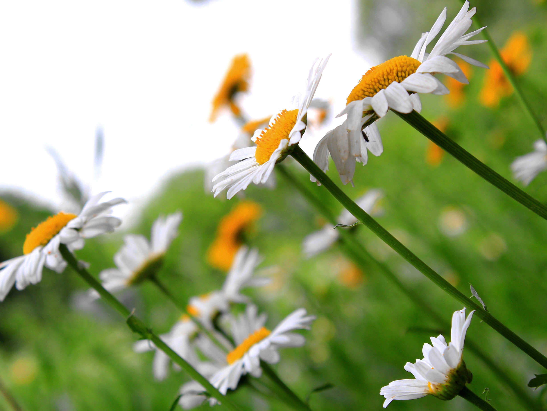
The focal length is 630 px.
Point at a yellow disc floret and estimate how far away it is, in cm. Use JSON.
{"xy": [383, 77], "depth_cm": 12.4}
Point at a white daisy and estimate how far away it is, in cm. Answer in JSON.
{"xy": [396, 92], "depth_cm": 11.6}
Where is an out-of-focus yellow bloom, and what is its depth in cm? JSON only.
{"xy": [496, 73], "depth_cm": 31.5}
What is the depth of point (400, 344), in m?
0.329
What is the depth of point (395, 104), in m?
0.114
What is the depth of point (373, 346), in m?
0.346
